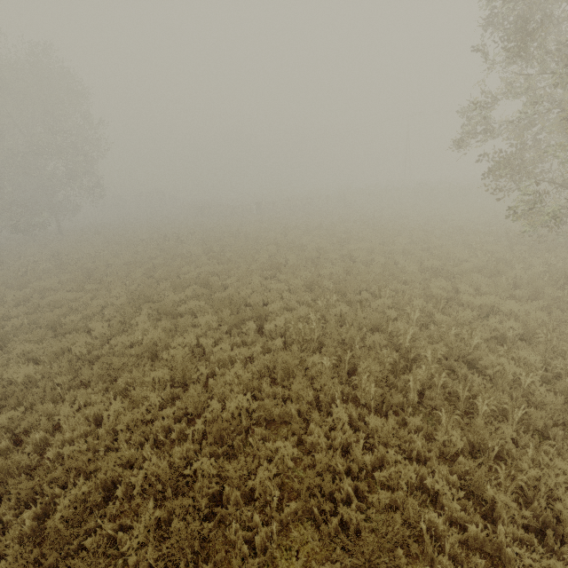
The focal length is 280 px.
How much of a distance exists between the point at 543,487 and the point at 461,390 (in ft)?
5.78

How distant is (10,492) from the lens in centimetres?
468

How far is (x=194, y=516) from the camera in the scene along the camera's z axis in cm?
380

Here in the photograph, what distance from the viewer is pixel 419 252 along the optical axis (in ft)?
45.8

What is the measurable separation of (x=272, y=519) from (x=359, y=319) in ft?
17.9

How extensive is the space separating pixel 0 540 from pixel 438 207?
1212 inches

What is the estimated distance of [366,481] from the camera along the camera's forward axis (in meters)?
4.50

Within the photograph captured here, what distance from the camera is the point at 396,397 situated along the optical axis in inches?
213

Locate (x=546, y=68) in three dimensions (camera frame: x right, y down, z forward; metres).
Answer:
(7.54, -6.19, 8.16)

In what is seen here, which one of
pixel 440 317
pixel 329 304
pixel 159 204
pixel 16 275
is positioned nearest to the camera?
pixel 440 317

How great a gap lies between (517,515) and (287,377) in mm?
4280

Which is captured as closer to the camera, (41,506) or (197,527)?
(197,527)

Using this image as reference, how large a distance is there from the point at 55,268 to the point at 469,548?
2214cm

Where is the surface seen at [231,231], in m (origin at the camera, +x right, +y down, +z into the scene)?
(-4.47, -4.47, 24.03)

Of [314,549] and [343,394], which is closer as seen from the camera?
[314,549]

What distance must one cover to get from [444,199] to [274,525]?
34260 millimetres

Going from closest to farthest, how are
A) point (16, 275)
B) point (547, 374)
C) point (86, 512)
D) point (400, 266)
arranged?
1. point (86, 512)
2. point (547, 374)
3. point (400, 266)
4. point (16, 275)

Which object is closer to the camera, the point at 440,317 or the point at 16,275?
the point at 440,317

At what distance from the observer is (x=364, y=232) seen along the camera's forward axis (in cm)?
1977

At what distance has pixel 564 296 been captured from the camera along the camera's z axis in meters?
8.44

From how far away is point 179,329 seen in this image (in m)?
9.00

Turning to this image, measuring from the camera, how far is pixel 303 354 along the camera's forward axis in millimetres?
6781
